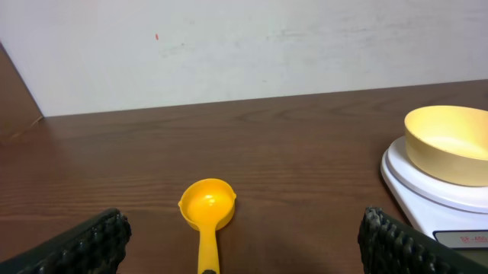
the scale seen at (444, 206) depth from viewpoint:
257 mm
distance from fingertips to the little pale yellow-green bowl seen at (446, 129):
346 mm
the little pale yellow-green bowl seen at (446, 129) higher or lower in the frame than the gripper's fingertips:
higher
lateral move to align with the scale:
209 mm to the right
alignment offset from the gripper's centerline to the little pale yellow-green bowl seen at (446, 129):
260 mm to the right and 58 mm down
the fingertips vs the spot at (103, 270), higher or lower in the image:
higher
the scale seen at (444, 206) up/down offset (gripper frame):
106 mm down
